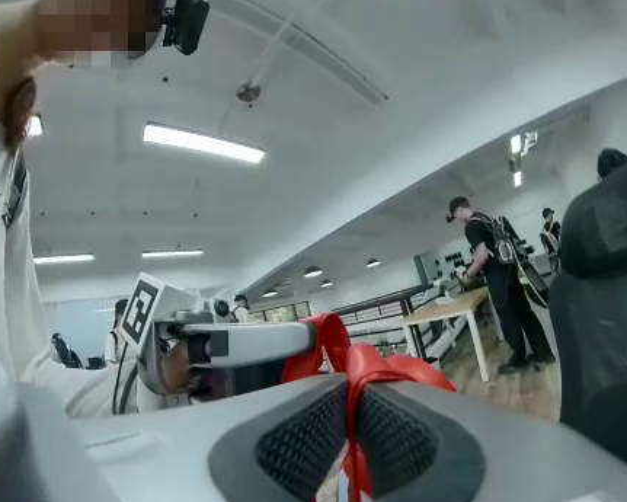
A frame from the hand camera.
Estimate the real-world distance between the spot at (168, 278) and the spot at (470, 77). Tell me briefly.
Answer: 22.3 feet or so.
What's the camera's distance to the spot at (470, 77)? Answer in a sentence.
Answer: I'd estimate 5.4 feet.
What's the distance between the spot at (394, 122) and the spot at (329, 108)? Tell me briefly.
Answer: About 2.9 feet.
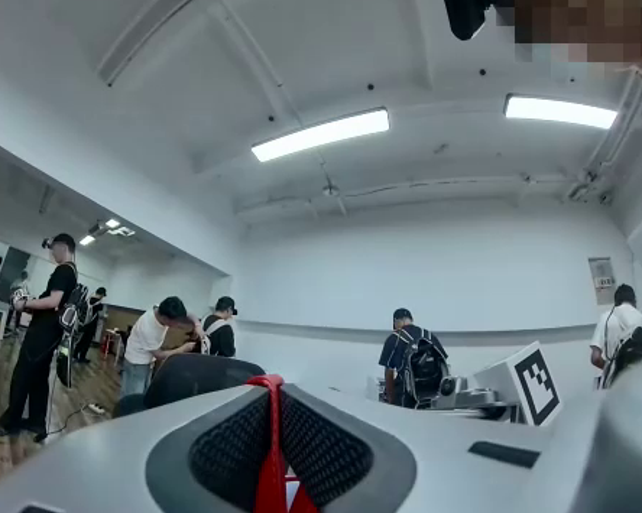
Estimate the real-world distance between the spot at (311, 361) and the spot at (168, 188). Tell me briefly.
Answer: 9.1 feet or so.
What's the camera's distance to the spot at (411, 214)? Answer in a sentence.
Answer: I'd estimate 9.3 feet.
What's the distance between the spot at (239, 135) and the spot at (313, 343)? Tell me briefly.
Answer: About 9.0 feet.
